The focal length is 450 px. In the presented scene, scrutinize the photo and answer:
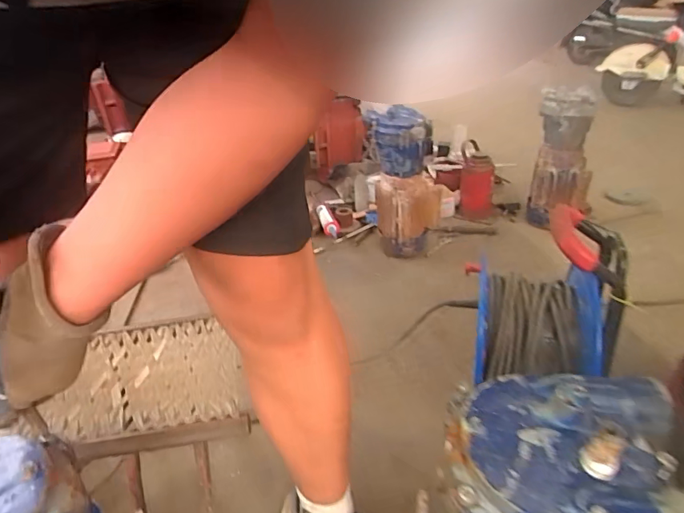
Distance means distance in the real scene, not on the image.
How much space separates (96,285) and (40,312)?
0.040 m

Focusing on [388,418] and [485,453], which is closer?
[485,453]

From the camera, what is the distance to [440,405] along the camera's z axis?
3.302 ft

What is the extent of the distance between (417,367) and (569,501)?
77.8cm

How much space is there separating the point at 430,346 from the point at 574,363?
0.428m

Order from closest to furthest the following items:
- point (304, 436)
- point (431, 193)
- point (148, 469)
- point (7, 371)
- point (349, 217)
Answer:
point (7, 371) → point (304, 436) → point (148, 469) → point (431, 193) → point (349, 217)

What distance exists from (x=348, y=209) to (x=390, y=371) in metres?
0.813

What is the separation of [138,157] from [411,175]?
1163 mm

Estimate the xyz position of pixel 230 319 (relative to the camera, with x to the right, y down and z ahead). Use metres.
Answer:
(-0.110, 0.063, 0.447)

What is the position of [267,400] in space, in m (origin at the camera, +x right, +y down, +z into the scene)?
(-0.085, 0.165, 0.518)

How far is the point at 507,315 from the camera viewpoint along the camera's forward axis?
2.595 feet

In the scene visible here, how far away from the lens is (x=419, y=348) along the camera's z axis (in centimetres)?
114.3

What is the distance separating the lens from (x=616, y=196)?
1.884m

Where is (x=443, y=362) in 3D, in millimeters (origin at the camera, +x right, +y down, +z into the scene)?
(249, 257, 1106)

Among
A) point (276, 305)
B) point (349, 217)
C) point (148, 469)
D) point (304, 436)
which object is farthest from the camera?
point (349, 217)

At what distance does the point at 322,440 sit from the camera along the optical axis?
53.1 cm

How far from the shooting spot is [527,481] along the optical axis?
0.345m

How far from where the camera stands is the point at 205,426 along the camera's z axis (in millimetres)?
631

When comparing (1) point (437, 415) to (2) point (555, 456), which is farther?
(1) point (437, 415)

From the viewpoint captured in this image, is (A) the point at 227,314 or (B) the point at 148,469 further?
(B) the point at 148,469

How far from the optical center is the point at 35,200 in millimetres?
524

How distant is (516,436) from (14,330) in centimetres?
40.0

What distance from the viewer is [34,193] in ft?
1.708
